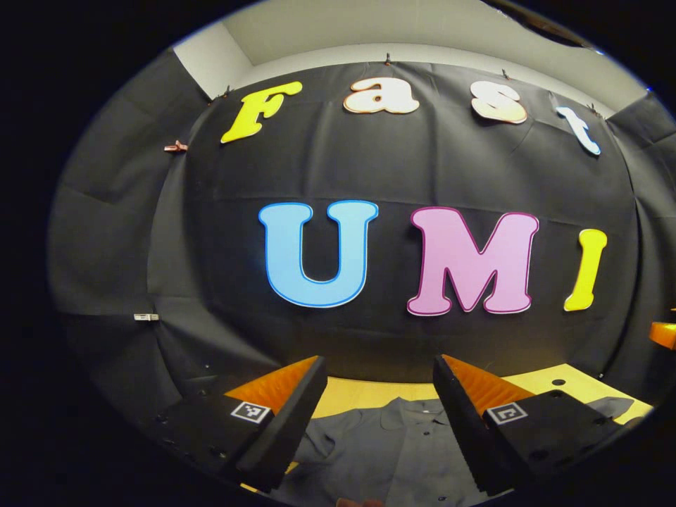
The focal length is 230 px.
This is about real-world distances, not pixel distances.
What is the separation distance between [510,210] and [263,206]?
332mm

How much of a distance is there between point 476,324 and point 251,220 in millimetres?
375

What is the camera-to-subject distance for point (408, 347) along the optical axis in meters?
0.301

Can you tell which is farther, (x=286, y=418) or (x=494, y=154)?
(x=494, y=154)

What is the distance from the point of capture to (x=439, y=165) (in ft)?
0.773

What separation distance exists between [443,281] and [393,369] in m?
0.206

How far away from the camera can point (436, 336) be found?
299 mm

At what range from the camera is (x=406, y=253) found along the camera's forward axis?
273 mm

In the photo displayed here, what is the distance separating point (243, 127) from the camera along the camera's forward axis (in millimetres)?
287

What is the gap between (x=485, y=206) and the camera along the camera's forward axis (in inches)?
9.21

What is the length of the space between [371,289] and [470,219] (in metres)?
0.165

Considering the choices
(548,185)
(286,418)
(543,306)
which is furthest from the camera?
(543,306)

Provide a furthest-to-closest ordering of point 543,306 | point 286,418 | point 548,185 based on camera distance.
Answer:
1. point 543,306
2. point 548,185
3. point 286,418

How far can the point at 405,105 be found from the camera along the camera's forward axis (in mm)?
231

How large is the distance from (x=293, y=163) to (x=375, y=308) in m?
0.248

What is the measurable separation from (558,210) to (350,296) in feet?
1.131

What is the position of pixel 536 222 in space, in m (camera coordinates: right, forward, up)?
(0.276, 0.223, 0.054)

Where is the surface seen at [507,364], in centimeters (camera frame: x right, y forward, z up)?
(33.0, 30.7, -26.1)

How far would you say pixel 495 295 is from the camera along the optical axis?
0.263 metres

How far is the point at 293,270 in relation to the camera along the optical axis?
0.976ft

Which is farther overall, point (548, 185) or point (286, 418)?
point (548, 185)

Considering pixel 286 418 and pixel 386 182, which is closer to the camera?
pixel 286 418

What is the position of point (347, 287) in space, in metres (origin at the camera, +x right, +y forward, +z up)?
(0.012, 0.290, -0.050)
